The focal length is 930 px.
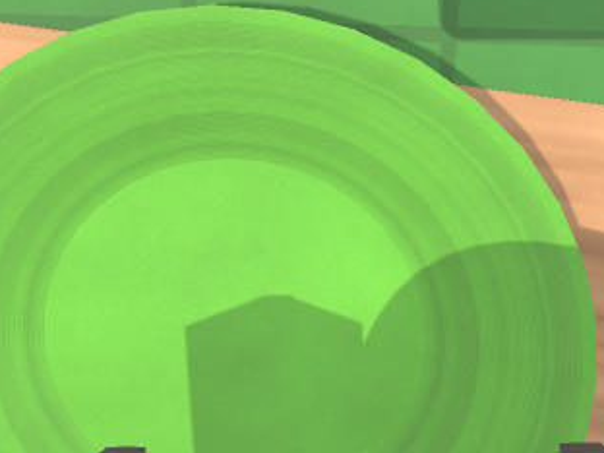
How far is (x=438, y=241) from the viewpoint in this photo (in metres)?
0.21

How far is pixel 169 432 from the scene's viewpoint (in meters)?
0.23

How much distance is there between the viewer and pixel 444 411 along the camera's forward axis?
0.23m

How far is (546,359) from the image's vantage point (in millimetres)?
210

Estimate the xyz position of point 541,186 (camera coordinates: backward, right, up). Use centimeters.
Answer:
(-19.3, 5.0, 0.8)

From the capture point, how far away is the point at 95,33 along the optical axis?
7.32 inches

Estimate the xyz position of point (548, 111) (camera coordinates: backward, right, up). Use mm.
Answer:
(-210, 56, 26)

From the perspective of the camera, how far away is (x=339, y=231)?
0.22 metres

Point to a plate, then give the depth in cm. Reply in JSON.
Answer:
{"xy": [237, 326], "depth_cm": 22.5}

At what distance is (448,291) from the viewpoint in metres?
0.22

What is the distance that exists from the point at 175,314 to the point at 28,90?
0.07 metres

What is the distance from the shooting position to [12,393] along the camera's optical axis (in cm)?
22.8
